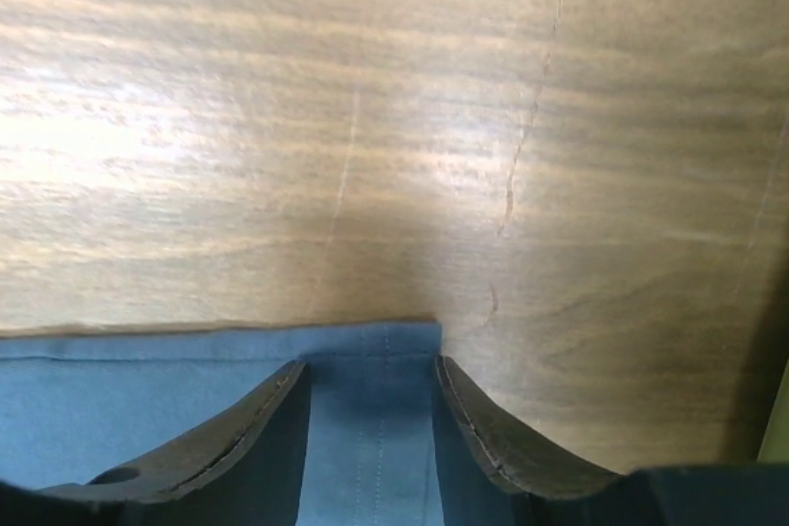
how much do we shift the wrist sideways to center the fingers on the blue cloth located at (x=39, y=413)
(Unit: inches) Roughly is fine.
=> Left: 4 inches.
